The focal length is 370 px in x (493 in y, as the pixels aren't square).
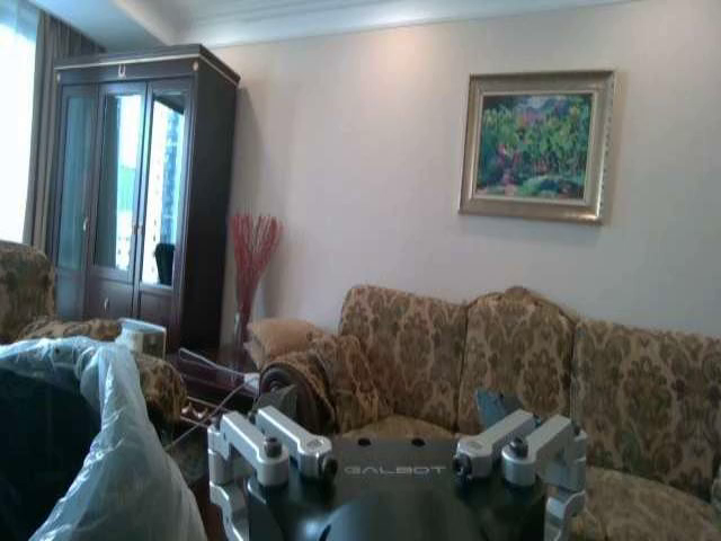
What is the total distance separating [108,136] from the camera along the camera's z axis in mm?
2998

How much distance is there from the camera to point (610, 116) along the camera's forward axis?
2.014 metres

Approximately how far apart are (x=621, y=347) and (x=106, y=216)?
11.744ft

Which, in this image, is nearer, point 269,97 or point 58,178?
point 269,97

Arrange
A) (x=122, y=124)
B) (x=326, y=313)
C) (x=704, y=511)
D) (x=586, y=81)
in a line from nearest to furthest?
1. (x=704, y=511)
2. (x=586, y=81)
3. (x=326, y=313)
4. (x=122, y=124)

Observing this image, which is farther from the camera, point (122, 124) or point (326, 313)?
point (122, 124)

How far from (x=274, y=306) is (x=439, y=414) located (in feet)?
4.618

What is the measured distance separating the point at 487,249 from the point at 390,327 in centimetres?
71.2

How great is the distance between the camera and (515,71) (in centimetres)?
223.3

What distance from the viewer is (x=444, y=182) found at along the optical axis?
2361 mm

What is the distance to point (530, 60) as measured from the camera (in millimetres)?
2209

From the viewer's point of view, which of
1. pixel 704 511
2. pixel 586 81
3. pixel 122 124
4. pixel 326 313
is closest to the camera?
pixel 704 511

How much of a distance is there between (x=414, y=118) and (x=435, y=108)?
0.481ft

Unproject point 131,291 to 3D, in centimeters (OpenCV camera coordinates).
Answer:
(-176.6, 8.6, 278.0)

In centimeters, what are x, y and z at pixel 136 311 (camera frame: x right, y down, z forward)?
(-170.1, 20.0, 274.5)

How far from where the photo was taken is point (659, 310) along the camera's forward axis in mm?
1930

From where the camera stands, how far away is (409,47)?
2.479 m

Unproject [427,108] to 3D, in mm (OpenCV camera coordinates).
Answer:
(428, -830, 2417)

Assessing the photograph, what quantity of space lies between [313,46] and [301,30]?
0.528 ft

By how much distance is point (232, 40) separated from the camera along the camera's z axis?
305.0cm

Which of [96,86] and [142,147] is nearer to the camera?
[142,147]

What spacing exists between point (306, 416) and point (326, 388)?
0.491 ft

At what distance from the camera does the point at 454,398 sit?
6.393ft
